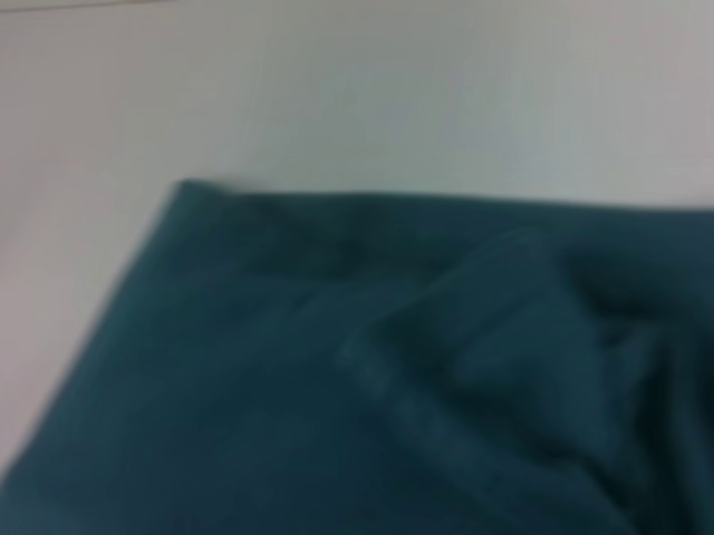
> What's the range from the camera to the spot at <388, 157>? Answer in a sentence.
Along the camera's viewing axis, the spot at <388, 157> is 295 mm out.
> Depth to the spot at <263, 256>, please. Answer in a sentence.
The distance from the camera to the spot at <263, 256> is 292 mm.
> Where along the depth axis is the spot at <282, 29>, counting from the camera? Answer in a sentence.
The z-distance from the camera to the spot at <282, 29> is 349 mm.
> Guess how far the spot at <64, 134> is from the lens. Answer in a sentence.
The estimated depth of the spot at <64, 134> from the camera is 378 mm.
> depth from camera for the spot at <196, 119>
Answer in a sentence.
The depth of the spot at <196, 119> is 346 mm.
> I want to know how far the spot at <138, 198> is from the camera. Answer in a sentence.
The distance from the camera to the spot at <138, 198> is 338 mm.
